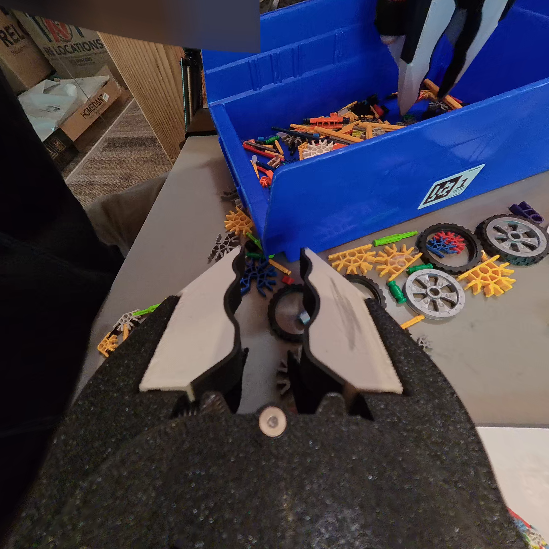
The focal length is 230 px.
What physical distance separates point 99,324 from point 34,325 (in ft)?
0.140

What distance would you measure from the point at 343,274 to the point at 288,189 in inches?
3.91

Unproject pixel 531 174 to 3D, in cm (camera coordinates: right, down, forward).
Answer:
(23.2, -9.0, 20.8)

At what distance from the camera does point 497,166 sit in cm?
17.3

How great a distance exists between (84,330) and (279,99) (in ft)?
0.998

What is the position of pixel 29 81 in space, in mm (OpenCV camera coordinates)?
(-2019, -1586, 1895)

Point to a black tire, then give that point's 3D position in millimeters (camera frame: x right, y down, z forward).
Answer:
[286, 316], at (10, 33, 179)

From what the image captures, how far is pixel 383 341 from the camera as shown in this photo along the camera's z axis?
7.5 centimetres

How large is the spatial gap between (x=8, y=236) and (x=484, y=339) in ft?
1.085

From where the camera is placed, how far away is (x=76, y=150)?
1.697 meters

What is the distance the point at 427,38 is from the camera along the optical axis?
190 millimetres

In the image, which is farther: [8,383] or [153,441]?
[8,383]

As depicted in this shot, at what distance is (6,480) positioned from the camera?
0.143 m

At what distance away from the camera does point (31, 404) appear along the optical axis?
6.04 inches

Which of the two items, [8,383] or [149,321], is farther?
[8,383]

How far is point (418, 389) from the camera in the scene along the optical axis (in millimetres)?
62

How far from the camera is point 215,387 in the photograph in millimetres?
68

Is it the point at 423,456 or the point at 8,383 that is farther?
the point at 8,383
